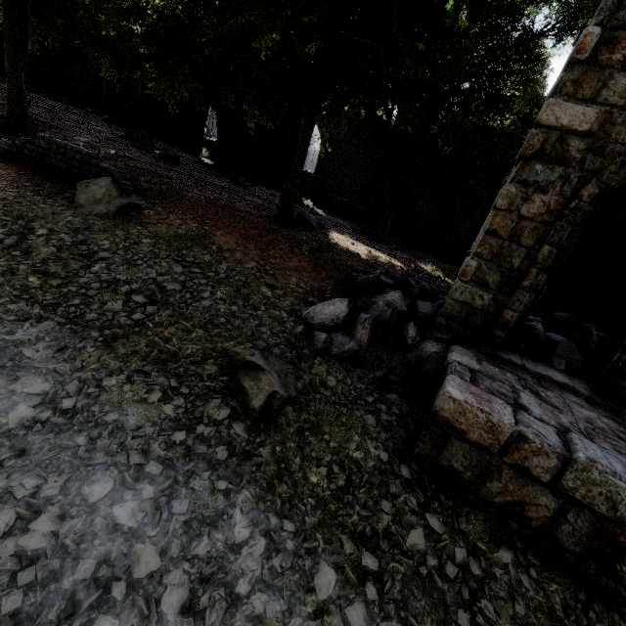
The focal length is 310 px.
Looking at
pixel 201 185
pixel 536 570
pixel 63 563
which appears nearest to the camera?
pixel 63 563

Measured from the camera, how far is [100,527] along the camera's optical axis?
115 inches

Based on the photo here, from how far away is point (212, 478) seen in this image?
354 cm

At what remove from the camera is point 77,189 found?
7500 mm

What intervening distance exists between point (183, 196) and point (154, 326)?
5.80m

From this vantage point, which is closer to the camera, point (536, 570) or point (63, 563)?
point (63, 563)

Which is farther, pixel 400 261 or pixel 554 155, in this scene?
pixel 400 261

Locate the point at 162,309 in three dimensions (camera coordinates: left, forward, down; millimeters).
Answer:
(2623, 5469, -60)

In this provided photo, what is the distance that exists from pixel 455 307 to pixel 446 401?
2.46m

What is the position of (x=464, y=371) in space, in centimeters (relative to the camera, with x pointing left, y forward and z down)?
(-228, 472, 88)

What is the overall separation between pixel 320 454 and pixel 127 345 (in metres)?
3.22

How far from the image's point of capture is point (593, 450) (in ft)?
11.9

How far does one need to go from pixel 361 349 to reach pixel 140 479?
383 centimetres

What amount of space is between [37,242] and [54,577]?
5.87 metres

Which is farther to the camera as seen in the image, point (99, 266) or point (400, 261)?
point (400, 261)

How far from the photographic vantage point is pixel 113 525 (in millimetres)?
2977

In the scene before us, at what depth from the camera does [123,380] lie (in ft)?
13.8

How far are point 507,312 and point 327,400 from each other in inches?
138

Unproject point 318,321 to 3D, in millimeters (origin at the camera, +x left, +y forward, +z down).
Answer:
(-105, 6105, 162)

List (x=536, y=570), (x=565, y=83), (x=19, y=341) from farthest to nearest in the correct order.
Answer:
(x=565, y=83)
(x=19, y=341)
(x=536, y=570)

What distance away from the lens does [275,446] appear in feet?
13.3

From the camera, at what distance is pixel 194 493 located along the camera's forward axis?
337 centimetres

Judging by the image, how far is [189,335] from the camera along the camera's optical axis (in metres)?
5.16
